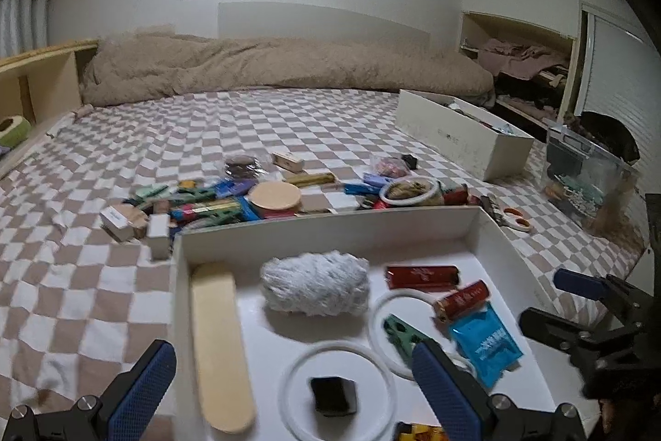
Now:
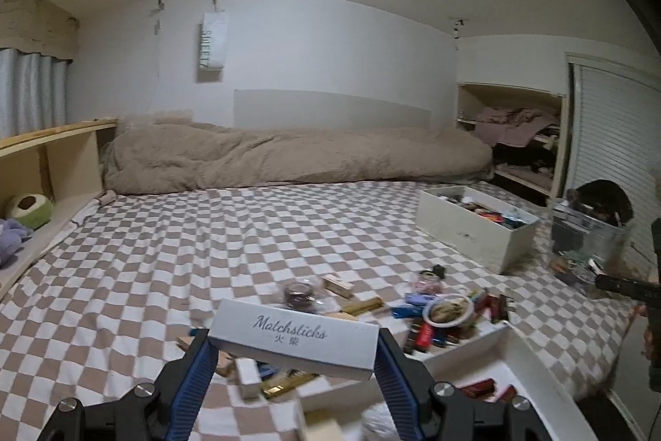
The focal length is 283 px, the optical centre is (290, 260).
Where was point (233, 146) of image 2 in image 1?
[213, 53]
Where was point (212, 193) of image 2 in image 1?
[188, 97]
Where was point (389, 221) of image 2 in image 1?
[367, 119]
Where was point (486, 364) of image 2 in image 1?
[452, 252]
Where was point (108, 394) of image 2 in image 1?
[36, 260]
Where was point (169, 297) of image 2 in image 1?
[117, 177]
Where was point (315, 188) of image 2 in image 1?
[296, 92]
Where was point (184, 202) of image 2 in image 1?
[158, 106]
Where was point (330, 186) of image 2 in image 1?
[312, 91]
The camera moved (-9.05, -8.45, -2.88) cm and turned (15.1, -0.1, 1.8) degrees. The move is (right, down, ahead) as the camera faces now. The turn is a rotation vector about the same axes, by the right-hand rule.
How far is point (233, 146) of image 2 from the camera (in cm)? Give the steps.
In image 1: (213, 53)
Lens distortion: too large to triangulate
Depth by eye ~ 108.3 cm
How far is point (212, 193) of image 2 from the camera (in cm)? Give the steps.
In image 1: (188, 97)
Lens distortion: too large to triangulate
Depth by eye ~ 97.4 cm
